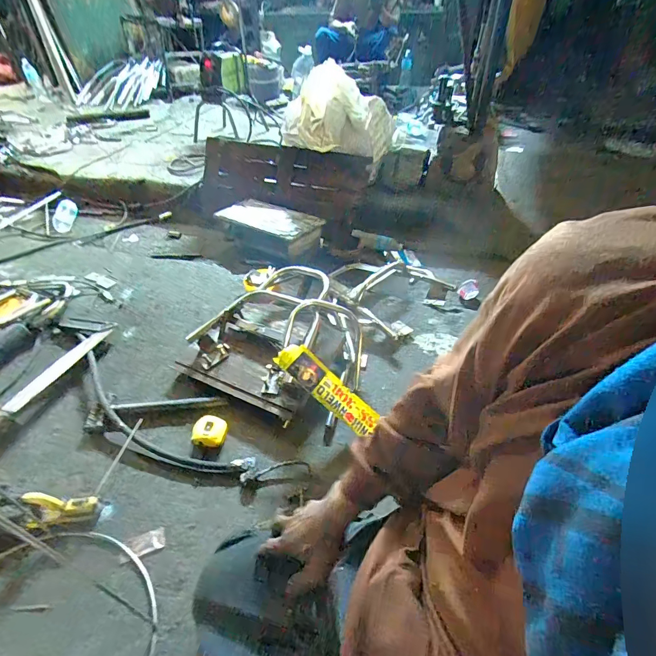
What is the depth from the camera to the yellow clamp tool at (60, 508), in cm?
74.3
